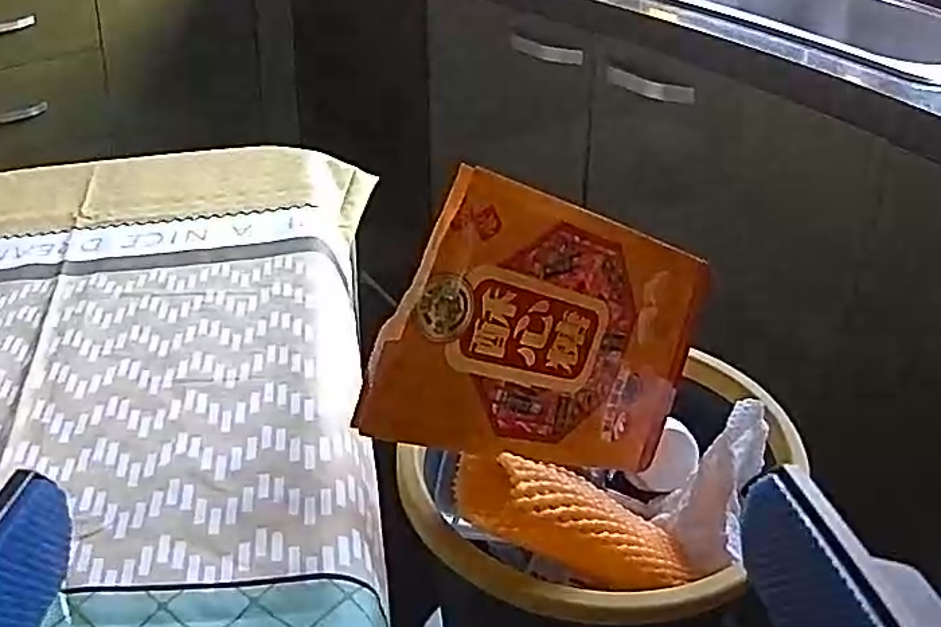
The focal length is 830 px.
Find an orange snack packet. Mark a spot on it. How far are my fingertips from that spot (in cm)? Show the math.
Where the fingertips would meet: at (404, 491), depth ≈ 12.9 cm
Orange snack packet: at (539, 334), depth ≈ 36.1 cm
Forward = object depth - fingertip depth = 36.1 - 12.9 = 23.2 cm
Right of the fingertips ≈ 6.1 cm
Down from the fingertips ≈ -0.5 cm
Straight-line distance = sqrt(forward^2 + right^2 + down^2) = sqrt(23.2^2 + 6.1^2 + (-0.5)^2) = 24.0 cm
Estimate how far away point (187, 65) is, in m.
2.04
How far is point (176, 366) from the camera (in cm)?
43.8
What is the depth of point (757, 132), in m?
0.73
